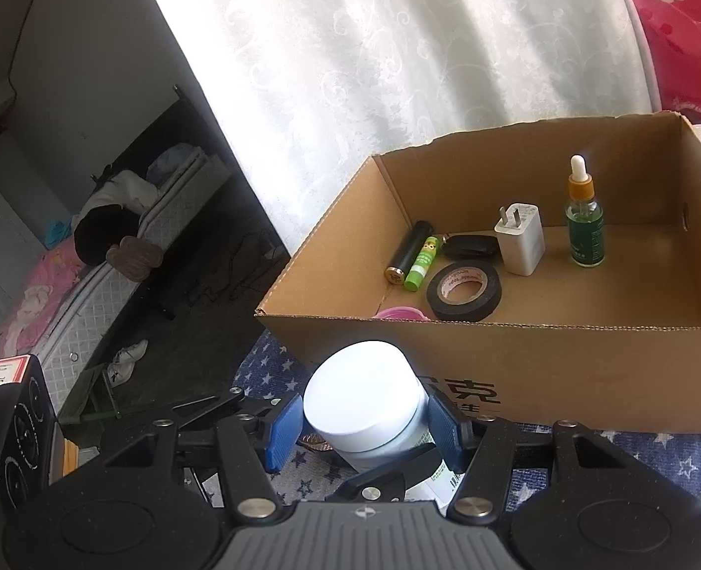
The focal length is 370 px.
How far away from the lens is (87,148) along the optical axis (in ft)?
8.215

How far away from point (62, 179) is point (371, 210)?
406.7cm

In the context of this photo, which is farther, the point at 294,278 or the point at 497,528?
the point at 294,278

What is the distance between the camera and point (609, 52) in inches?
26.14

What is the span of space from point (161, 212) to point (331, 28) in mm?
1652

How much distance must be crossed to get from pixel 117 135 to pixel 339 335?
10.029 ft

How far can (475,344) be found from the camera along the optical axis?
0.548 feet

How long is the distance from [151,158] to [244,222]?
34.40 inches

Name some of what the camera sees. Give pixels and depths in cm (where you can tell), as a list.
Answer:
- star-print cloth (667, 470)
- cardboard box (568, 366): 14.8 cm

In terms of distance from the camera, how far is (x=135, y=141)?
7.217 ft

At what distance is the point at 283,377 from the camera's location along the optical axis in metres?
0.362

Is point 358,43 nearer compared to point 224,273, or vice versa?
point 358,43

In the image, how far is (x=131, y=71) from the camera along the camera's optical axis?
74.42 inches

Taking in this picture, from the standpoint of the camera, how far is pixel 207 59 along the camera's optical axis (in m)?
0.346

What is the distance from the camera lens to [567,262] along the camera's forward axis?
28.7cm

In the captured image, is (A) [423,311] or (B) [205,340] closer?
(A) [423,311]

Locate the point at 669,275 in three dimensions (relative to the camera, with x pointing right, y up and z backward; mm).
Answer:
(260, 14, -221)

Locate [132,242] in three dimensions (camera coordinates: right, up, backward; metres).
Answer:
(-1.035, 0.219, -1.546)
